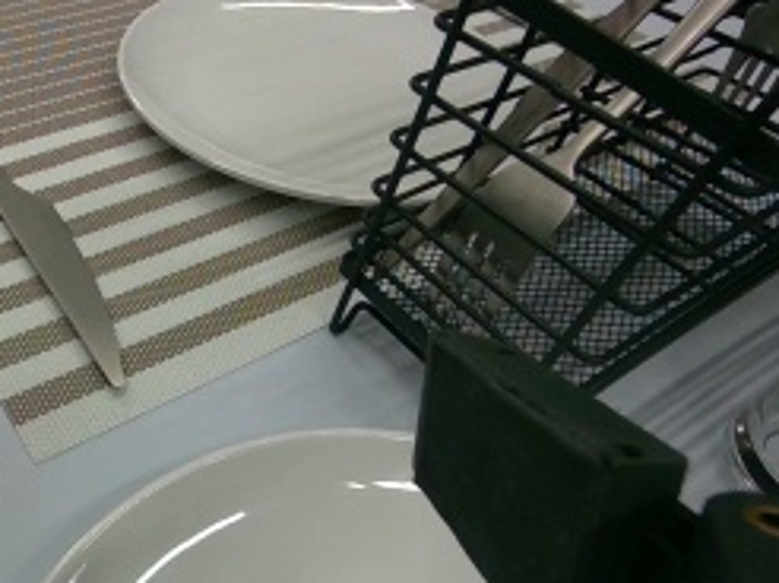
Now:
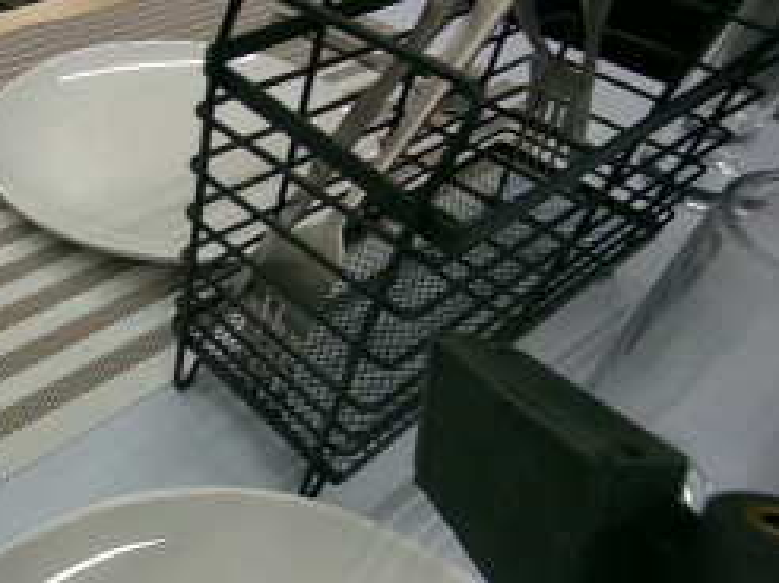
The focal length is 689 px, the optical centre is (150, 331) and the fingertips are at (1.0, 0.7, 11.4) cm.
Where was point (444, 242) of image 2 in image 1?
[767, 168]
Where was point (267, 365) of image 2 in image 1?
[460, 307]
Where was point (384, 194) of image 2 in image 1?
[698, 110]
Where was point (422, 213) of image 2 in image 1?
[751, 132]
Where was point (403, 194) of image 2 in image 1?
[725, 111]
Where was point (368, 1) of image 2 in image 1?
out of view
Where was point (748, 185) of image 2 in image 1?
out of view
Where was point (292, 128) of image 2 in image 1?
[572, 38]
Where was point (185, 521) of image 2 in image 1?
[340, 469]
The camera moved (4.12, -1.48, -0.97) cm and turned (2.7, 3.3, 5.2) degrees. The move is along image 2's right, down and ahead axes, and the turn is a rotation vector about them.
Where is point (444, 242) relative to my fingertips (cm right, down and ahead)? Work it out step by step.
In image 1: (767, 168)
Lens distortion: small
Corrected for the turn = (767, 168) rotated by (-2.7, -3.3, -5.2) degrees = (678, 159)
Parallax in x = 678 − 444 = 234 px
Pixels from centre = 678 − 150 = 528 px
Depth = (focal length × move right − pixels from centre × move ahead) ÷ parallax = (689 × 4.12 − 528 × (-0.97)) ÷ 234 = (2838.68 − (-512.16)) ÷ 234 = 3350.84 ÷ 234 = 14.3 cm
Right of the camera = (x − centre x) × depth ÷ focal length = (444 − 150) × 14.3 ÷ 689 = 6.1 cm
Down from the camera = (y − centre y) × depth ÷ focal length = (242 − 331) × 14.3 ÷ 689 = -1.8 cm
From the fingertips = (right, down, depth) − fingertips = (6.1, -1.8, 14.3) − (1.0, 0.7, 11.4) = (5.1, -2.5, 2.9) cm
Would the fingertips close on that exact spot? no
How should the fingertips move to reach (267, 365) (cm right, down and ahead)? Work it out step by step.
In image 1: (460, 307)
Lens distortion: small
Corrected for the turn = (460, 307) rotated by (-2.7, -3.3, -5.2) degrees = (411, 314)
Parallax in x = 411 − 267 = 144 px
Pixels from centre = 411 − 150 = 261 px
Depth = (focal length × move right − pixels from centre × move ahead) ÷ parallax = (689 × 4.12 − 261 × (-0.97)) ÷ 144 = (2838.68 − (-253.17)) ÷ 144 = 3091.85 ÷ 144 = 21.5 cm
Right of the camera = (x − centre x) × depth ÷ focal length = (267 − 150) × 21.5 ÷ 689 = 3.7 cm
Down from the camera = (y − centre y) × depth ÷ focal length = (365 − 331) × 21.5 ÷ 689 = 1.1 cm
From the fingertips = (right, down, depth) − fingertips = (3.7, 1.1, 21.5) − (1.0, 0.7, 11.4) = (2.7, 0.4, 10.1) cm
Would the fingertips close on that exact spot? no
